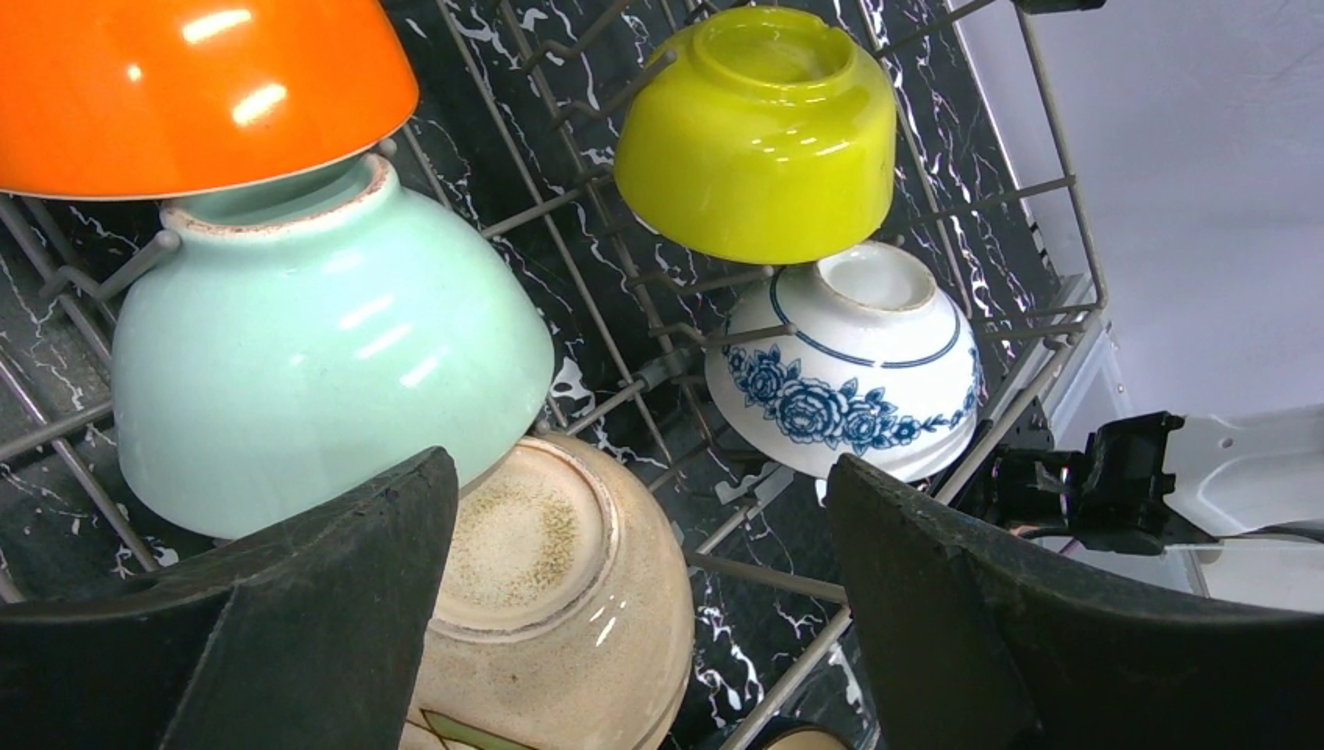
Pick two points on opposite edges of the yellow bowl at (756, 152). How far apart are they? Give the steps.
True size ≈ 9.7 cm
Opposite edges: (625, 127), (893, 142)
Size in pixels = sqrt((893 - 625)^2 + (142 - 127)^2) = 268 px
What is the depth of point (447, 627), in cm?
15.6
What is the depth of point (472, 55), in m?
0.313
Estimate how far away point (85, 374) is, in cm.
22.4
